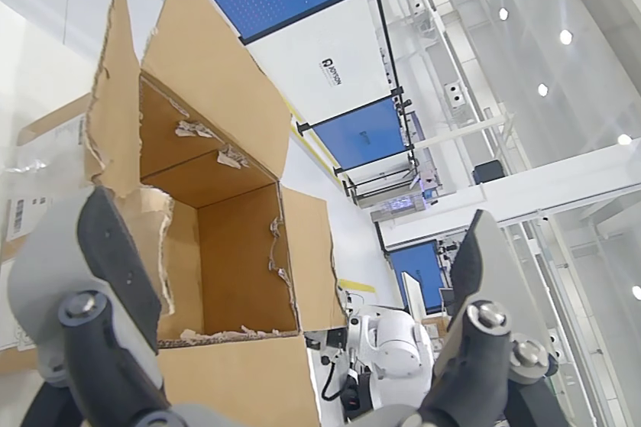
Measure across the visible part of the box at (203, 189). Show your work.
Actual size ≈ 46.1 cm
Opposite edges: (17, 151), (327, 215)
Apparent size = sqrt((327 - 17)^2 + (215 - 151)^2) = 317 px
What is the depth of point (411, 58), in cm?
735.2
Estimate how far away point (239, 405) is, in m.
0.31
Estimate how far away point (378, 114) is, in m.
3.87
